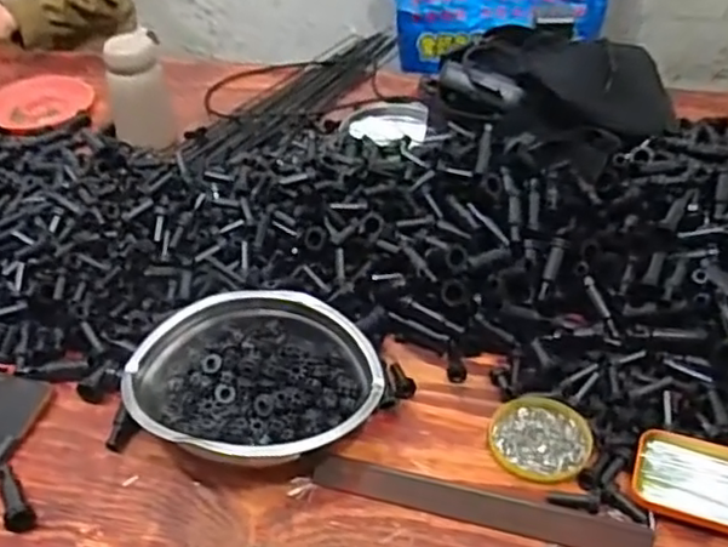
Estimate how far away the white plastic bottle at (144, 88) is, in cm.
103.7
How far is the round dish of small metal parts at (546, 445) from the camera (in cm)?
63.9
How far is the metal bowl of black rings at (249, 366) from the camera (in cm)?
66.2
